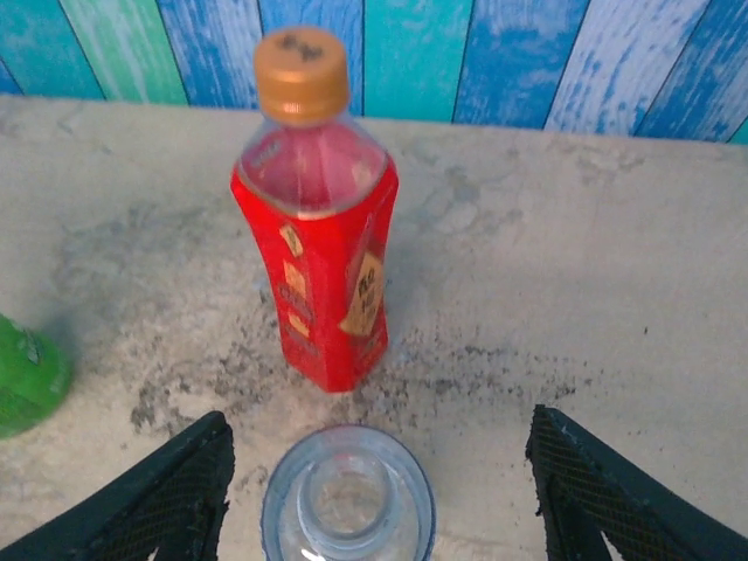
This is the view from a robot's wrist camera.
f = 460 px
Q: If I crop a thin strip at a time from the left side, which of the green bottle at (35,371) or the cap at (299,61) stays in the picture longer?
A: the cap
Q: Which side of the green bottle at (35,371), left or right from the camera's view, can a gripper come in from sideways with no risk of bumping the cap at (299,61)?
A: left
Q: Assuming the red bottle at (312,181) and the green bottle at (35,371) were identical in real size, which would cover fewer pixels, the red bottle at (312,181) or the green bottle at (35,371)?
A: the green bottle
